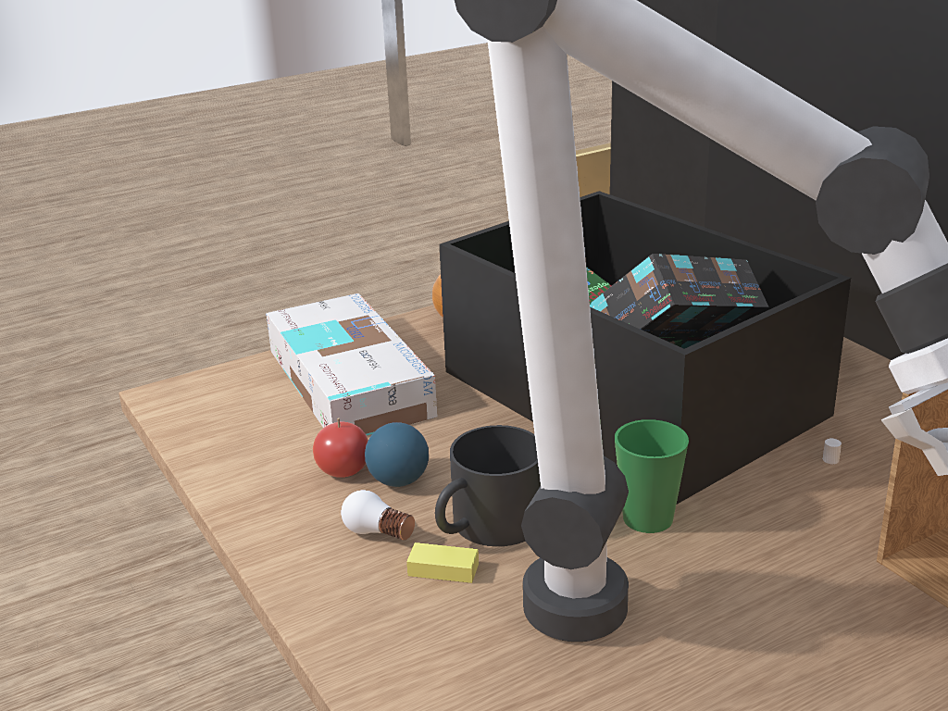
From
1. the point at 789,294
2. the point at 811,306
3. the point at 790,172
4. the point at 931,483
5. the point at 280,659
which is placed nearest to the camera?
the point at 790,172

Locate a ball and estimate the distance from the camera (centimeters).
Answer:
[396, 455], 117.9 centimeters

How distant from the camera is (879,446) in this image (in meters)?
1.256

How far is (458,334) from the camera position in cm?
138.9

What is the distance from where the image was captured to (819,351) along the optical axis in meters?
1.248

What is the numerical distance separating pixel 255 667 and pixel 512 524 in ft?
3.575

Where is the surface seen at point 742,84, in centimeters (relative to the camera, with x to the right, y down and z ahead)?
(18.3, -18.5, 79.5)

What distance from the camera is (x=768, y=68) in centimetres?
162.7

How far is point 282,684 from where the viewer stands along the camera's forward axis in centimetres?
200.2

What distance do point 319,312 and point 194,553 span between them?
3.429 ft

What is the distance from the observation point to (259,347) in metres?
3.141

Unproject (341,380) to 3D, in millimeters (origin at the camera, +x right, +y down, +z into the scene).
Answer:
(-149, 29, 1311)

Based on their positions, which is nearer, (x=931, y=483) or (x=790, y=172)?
(x=790, y=172)

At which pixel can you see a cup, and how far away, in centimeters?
(651,473), 109.1 centimeters

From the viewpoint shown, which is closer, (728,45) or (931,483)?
(931,483)

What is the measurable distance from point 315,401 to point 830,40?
0.815m

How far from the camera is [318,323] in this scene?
56.86 inches

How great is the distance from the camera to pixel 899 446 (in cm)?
101.9

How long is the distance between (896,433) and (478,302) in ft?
2.018
